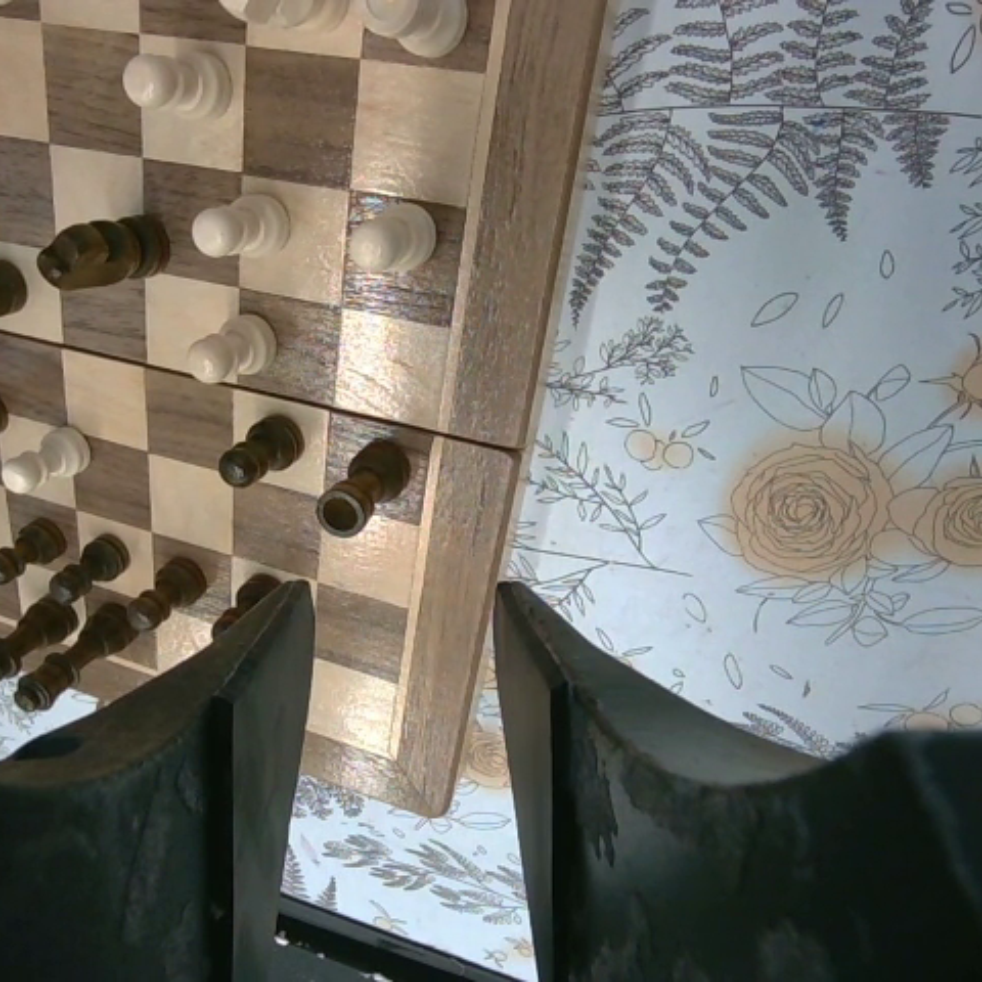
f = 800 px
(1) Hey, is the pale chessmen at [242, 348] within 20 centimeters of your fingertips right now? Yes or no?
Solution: yes
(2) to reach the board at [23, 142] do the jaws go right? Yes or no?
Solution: no
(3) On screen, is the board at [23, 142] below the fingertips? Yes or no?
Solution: no
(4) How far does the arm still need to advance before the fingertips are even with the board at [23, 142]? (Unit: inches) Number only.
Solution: 5.6
